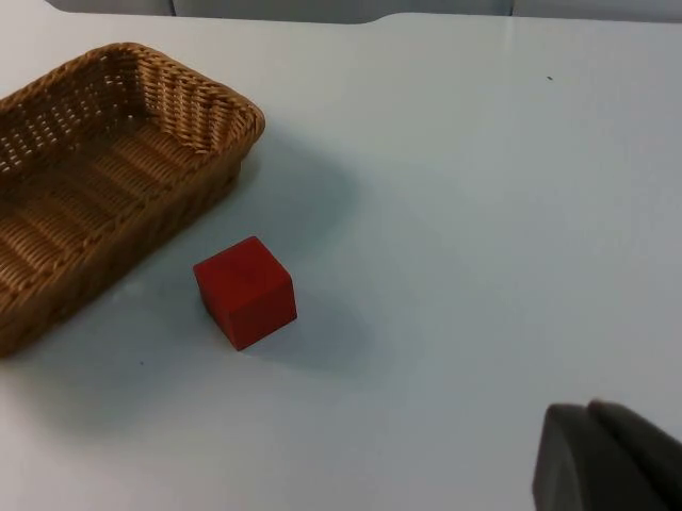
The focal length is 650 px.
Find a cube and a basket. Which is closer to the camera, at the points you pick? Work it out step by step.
Cube: pixel (245, 293), depth: about 42.2 cm
Basket: pixel (245, 112), depth: about 52.4 cm
Depths: 42.2 < 52.4
Answer: cube
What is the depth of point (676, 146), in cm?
58.4
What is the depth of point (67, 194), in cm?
54.6
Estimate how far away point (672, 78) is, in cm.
65.0
